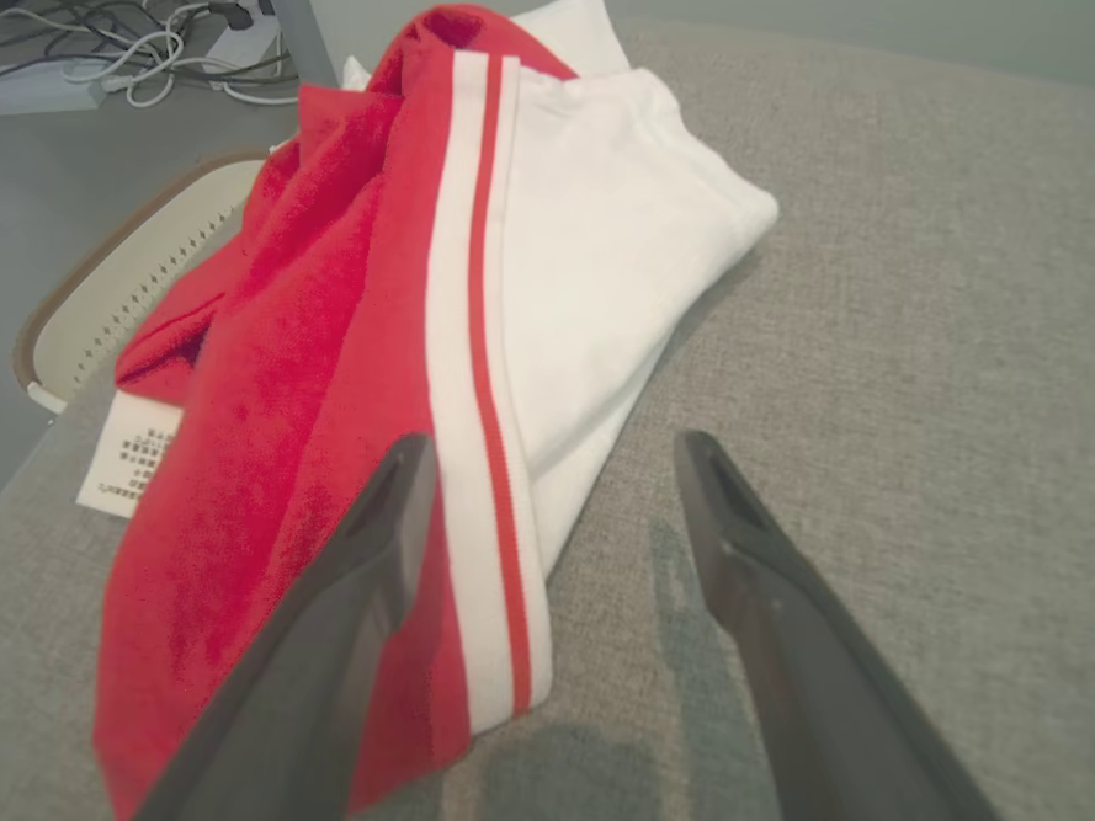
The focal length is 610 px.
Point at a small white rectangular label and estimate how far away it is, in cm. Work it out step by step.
Location: (139, 425)
Edge pixels: (108, 512), (149, 400)
Size in the image = √((149 − 108)² + (512 − 400)²) = 119 px
Actual size ≈ 3.0 cm
Distance = focal length × actual size / size in the image = 610 × 3.0 / 119 = 15.4 cm
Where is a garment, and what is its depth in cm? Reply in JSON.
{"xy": [495, 225], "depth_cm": 14.6}
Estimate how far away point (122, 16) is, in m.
1.05
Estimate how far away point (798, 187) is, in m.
0.20
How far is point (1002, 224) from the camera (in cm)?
18.5
